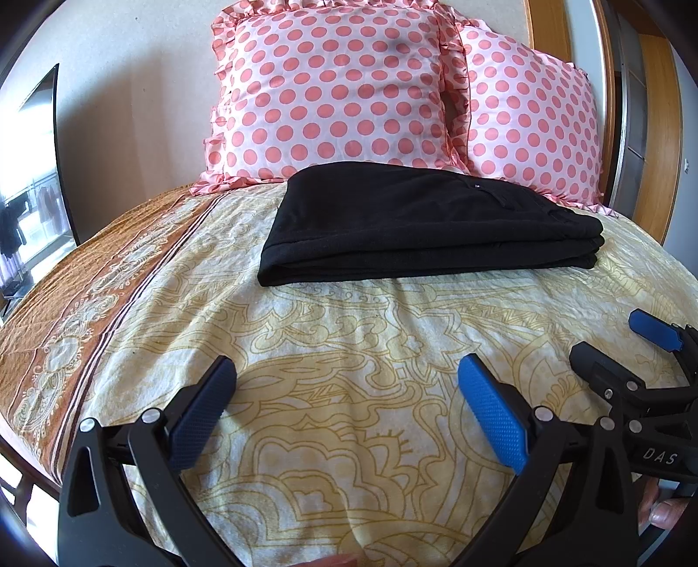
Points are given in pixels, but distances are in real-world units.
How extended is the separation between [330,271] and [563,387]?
0.509 ft

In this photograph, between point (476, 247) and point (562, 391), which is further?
point (476, 247)

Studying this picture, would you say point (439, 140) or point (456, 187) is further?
point (439, 140)

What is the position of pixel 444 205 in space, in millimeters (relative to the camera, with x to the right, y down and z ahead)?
(91, -74, 234)

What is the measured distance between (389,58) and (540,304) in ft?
1.555

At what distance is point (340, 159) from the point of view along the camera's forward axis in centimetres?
41.3

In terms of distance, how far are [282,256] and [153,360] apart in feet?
0.330

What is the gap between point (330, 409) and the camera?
100mm

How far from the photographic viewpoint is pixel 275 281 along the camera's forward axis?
172mm

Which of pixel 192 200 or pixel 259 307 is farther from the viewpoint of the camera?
pixel 192 200

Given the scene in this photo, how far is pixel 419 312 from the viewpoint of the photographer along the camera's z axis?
0.151 m

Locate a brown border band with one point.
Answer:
[87,297]

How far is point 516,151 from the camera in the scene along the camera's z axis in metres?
0.395

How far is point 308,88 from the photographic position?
366 mm

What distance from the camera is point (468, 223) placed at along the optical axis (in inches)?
6.57

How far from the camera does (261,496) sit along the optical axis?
6.8 cm

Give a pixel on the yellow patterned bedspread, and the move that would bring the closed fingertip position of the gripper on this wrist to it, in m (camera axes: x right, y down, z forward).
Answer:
[349,332], offset (0.001, -0.010, 0.008)

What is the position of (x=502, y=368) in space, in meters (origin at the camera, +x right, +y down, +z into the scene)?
(0.077, 0.042, 0.113)

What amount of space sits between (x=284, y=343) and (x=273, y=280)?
5.5cm
